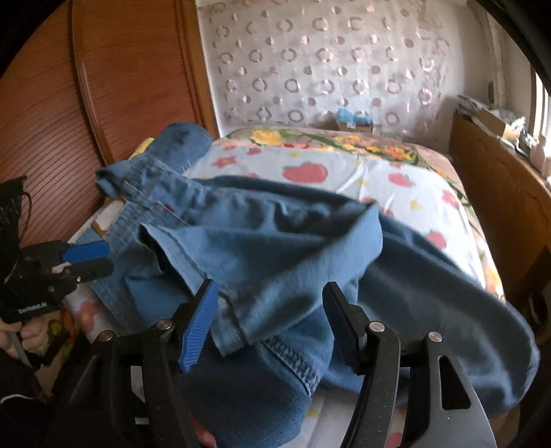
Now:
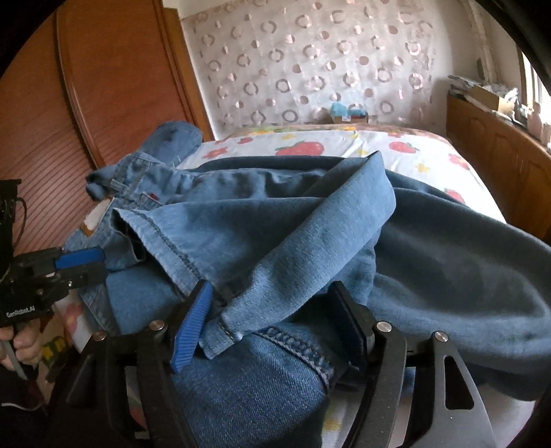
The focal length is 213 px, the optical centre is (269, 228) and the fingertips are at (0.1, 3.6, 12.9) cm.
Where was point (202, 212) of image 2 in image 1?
[220, 237]
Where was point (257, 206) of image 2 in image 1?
[268, 240]
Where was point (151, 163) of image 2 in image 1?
[166, 172]
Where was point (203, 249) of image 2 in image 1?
[219, 269]
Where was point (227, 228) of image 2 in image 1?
[241, 254]
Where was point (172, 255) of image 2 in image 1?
[193, 272]
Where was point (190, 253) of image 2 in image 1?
[208, 271]
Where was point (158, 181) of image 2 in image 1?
[172, 191]
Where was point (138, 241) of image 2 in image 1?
[163, 257]
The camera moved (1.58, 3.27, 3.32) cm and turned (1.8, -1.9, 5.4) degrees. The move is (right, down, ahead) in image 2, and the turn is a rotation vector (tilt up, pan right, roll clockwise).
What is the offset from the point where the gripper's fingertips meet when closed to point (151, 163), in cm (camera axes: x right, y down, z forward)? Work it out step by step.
In image 1: (166, 172)
Lens distortion: too large to triangulate
Estimated depth ≈ 26.3 cm
Right of the camera ≈ -17.1 cm
Down from the camera ≈ -9.4 cm
Offset = (right, down, depth) - fingertips = (-17.1, -9.4, 26.3) - (0.1, 3.6, 12.9) = (-17.2, -13.0, 13.4) cm
If I closed now, would that point be between the fingertips? no
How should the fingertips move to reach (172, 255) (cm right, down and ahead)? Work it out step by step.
In image 1: (193, 272)
Lens distortion: too large to triangulate
Estimated depth ≈ 13.5 cm
Right of the camera ≈ -6.7 cm
Down from the camera ≈ 1.9 cm
Offset = (right, down, depth) - fingertips = (-6.7, 1.9, 13.5) - (0.1, 3.6, 12.9) = (-6.8, -1.7, 0.6) cm
If I closed now, would that point be between the fingertips? no
